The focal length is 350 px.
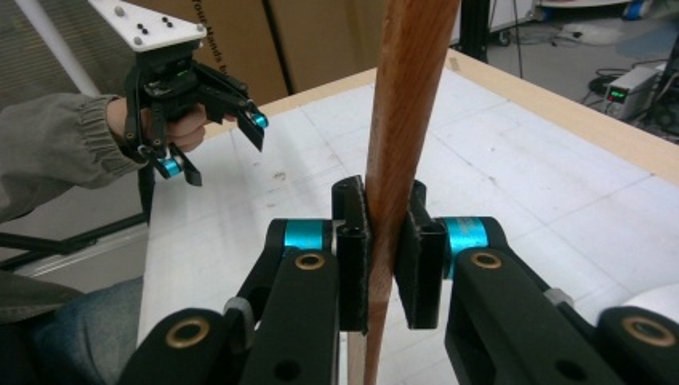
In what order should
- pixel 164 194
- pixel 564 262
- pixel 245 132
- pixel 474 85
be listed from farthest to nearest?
pixel 474 85 > pixel 164 194 > pixel 245 132 > pixel 564 262

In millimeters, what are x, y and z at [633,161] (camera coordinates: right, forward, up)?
(309, 364, 32)

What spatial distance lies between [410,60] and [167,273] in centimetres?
36.5

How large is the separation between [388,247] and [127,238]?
64.49 inches

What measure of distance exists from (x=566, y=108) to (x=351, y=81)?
36.7 cm

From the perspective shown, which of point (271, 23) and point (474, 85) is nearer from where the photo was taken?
point (474, 85)

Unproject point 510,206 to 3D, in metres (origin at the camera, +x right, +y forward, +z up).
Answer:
(0.167, 0.341, -0.014)

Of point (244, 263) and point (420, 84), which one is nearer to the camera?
point (420, 84)

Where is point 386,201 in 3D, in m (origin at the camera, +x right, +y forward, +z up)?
(0.011, 0.085, -0.002)

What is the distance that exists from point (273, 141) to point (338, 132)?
0.100 metres

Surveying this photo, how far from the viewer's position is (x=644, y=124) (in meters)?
1.393

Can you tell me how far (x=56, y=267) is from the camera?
4.569ft

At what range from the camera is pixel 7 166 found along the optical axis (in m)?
0.368

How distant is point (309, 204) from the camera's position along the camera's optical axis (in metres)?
0.397

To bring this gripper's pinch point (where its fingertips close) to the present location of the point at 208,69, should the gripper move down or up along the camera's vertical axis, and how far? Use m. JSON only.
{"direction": "up", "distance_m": 0.128}

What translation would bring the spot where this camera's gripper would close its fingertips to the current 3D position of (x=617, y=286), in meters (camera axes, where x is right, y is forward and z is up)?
(0.200, 0.148, -0.065)

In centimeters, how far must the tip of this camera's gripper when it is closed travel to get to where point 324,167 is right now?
33.8

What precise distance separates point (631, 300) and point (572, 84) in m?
1.961

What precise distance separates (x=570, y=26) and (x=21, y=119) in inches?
114.56

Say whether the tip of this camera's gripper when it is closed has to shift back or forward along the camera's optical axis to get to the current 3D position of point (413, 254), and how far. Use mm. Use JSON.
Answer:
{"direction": "back", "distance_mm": 29}

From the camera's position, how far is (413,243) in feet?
0.271

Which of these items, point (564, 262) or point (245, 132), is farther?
point (245, 132)

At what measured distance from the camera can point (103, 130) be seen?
1.232ft

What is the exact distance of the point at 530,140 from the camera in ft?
1.358

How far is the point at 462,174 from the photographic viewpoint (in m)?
0.390

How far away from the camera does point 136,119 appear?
30.7 cm

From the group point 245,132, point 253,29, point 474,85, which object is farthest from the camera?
point 253,29
